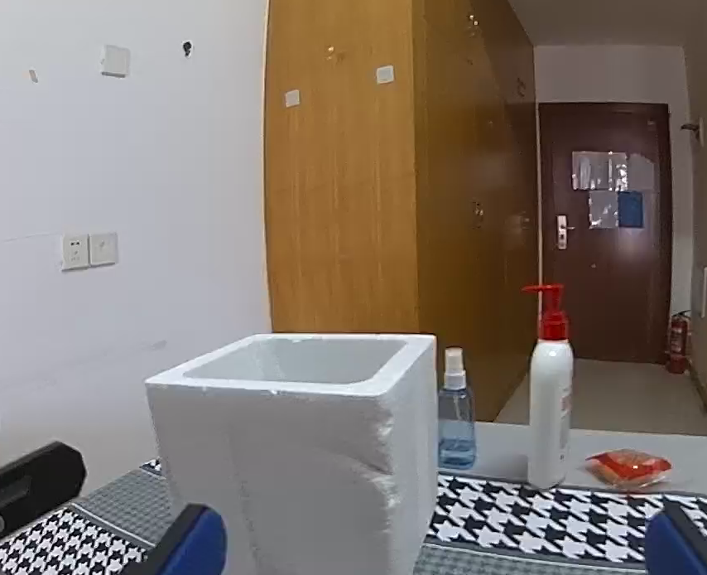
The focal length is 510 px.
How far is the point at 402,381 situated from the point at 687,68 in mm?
4045

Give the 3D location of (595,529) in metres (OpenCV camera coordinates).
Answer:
(0.203, 0.204, 0.360)

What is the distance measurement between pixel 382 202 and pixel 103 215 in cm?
85.3

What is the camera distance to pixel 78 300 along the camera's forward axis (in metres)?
1.17

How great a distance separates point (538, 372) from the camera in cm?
44.1

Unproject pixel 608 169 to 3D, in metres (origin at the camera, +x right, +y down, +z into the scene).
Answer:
(1.893, -0.964, 3.468)

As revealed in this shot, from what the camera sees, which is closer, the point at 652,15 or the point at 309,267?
the point at 309,267

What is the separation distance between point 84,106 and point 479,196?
1688 millimetres

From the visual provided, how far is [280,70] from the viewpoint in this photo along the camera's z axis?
176.1 centimetres

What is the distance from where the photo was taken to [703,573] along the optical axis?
65 mm

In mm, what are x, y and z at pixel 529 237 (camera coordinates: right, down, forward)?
(1221, -374, 3418)

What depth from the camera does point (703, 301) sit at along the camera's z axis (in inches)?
107.00

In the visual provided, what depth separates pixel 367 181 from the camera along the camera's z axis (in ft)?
5.39

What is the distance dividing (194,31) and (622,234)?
3.26 m

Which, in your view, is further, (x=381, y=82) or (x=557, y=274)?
(x=557, y=274)

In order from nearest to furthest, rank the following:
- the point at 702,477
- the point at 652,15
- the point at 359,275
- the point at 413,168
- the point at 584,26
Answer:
the point at 702,477, the point at 413,168, the point at 359,275, the point at 652,15, the point at 584,26

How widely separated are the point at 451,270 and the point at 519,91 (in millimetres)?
1874

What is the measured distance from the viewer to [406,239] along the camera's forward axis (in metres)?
1.60

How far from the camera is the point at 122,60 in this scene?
4.078 ft

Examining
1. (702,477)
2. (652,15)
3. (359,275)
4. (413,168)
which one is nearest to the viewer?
(702,477)

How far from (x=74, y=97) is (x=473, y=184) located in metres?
1.62

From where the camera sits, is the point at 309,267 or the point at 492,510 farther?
the point at 309,267

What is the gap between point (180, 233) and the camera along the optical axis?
1495 millimetres
